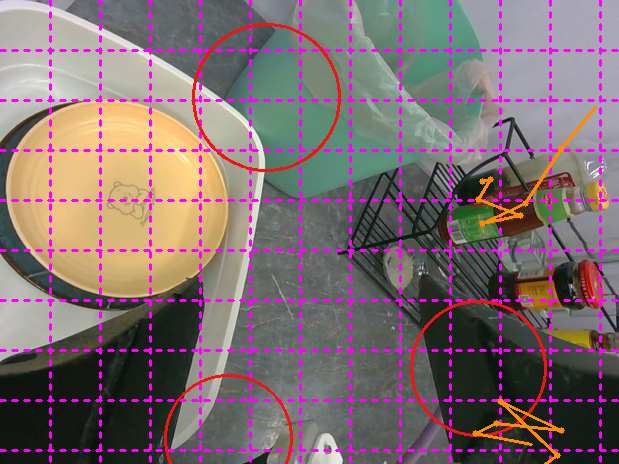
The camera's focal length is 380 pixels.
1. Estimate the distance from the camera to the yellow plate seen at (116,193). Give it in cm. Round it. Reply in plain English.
38 centimetres, roughly.
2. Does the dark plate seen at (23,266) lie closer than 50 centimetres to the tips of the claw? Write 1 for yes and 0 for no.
1
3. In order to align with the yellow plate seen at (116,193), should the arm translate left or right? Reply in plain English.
Hmm, left.
